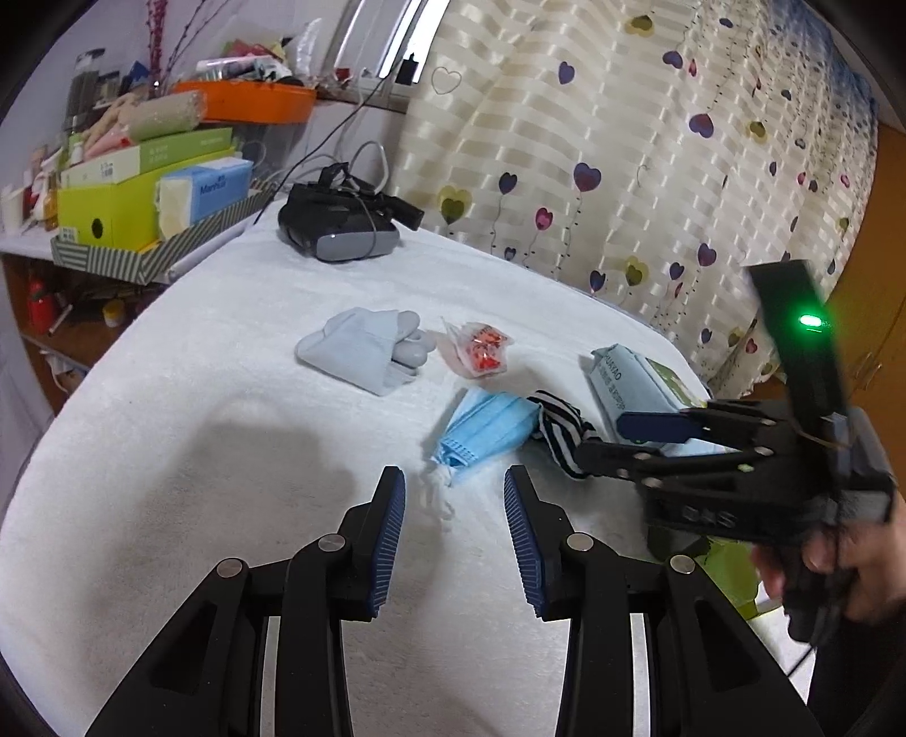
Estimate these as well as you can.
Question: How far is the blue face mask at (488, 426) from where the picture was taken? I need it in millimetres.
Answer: about 211 millimetres

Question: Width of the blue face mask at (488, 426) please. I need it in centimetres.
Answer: about 4 centimetres

